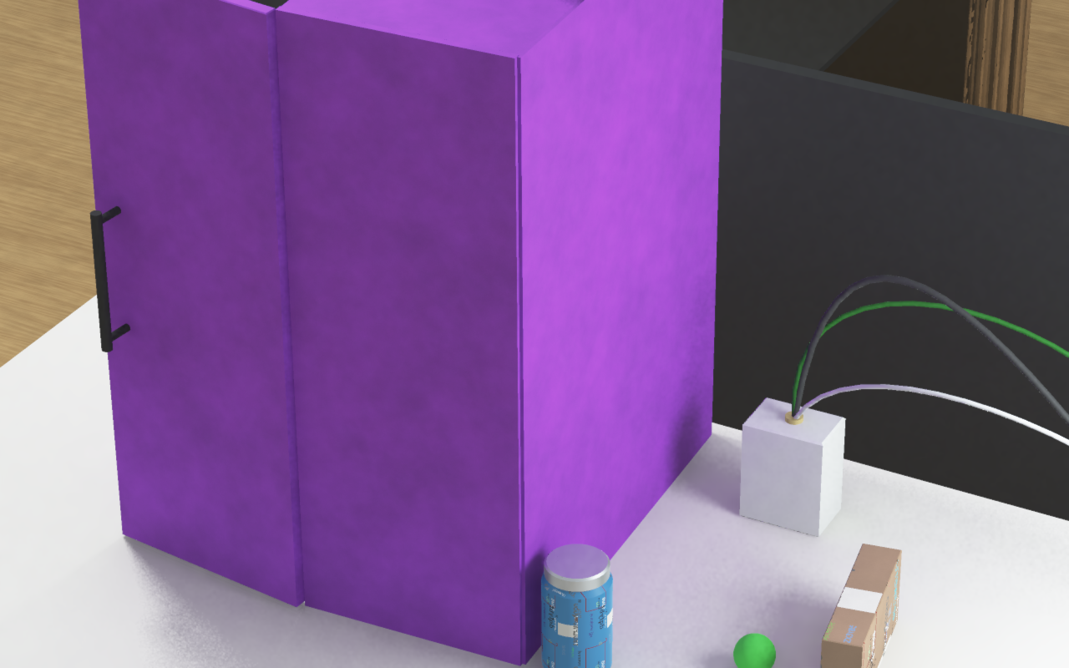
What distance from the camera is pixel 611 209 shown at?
3.027m

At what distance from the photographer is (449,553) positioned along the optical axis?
120.09 inches

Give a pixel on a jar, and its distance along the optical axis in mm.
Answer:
(576,608), 3003 mm

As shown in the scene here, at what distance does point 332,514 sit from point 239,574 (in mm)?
150

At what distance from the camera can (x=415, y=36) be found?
2.796 metres

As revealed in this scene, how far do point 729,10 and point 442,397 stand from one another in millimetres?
1466

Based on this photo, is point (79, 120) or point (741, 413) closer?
point (741, 413)

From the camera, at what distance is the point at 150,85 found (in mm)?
2963

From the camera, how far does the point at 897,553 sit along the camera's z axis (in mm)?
3091

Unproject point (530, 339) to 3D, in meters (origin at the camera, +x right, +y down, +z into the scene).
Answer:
(-0.003, 0.005, 2.916)

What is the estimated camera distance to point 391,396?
9.817ft

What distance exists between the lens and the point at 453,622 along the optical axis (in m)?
3.089

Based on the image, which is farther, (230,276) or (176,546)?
(176,546)

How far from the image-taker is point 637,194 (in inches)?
121.24

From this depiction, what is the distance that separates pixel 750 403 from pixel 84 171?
1.998 metres

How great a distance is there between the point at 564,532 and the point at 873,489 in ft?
1.309

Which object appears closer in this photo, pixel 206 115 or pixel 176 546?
pixel 206 115

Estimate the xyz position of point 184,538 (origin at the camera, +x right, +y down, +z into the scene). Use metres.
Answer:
(-0.344, 0.201, 3.213)
